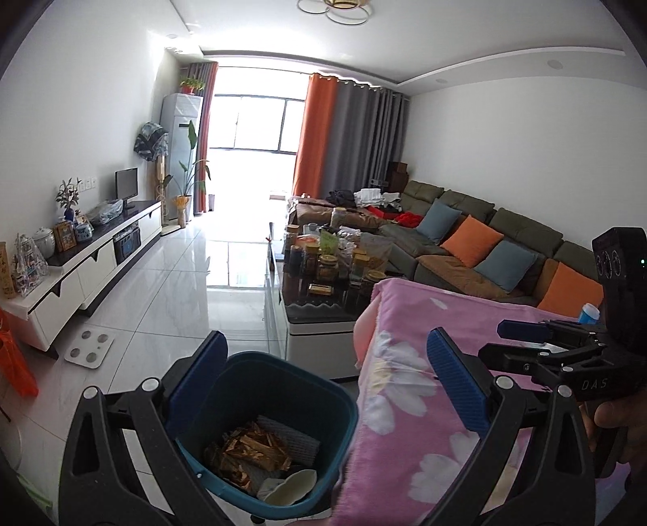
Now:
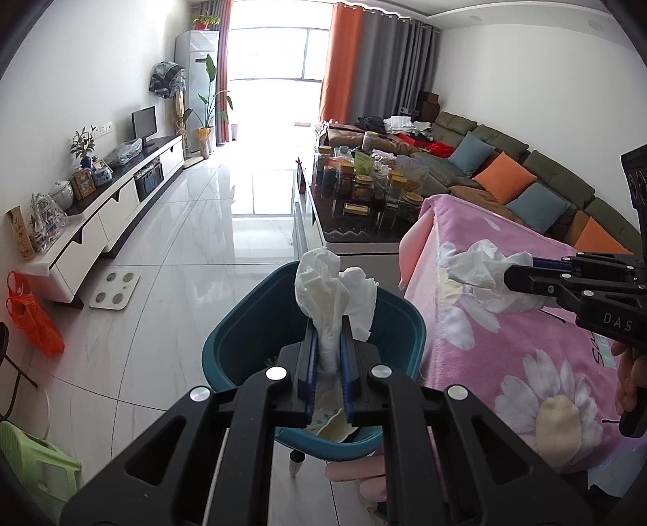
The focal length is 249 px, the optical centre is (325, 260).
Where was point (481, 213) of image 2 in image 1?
[429, 293]
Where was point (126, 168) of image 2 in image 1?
[106, 228]
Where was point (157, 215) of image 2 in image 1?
[133, 280]
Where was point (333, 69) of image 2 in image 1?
[306, 141]
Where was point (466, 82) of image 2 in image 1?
[433, 148]
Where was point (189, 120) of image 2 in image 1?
[169, 187]
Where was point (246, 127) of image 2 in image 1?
[223, 198]
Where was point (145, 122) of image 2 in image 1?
[128, 183]
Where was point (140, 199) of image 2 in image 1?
[118, 262]
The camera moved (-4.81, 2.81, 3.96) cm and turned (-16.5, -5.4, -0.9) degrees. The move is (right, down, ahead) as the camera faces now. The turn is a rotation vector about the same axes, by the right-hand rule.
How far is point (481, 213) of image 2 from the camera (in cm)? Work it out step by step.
Match in image 1: (429, 293)
Lens distortion: too large to triangulate
Estimated depth ≈ 39.9 cm
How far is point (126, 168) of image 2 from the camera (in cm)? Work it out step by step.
Match in image 1: (106, 228)
Lens distortion: too large to triangulate
Estimated depth ≈ 122.6 cm
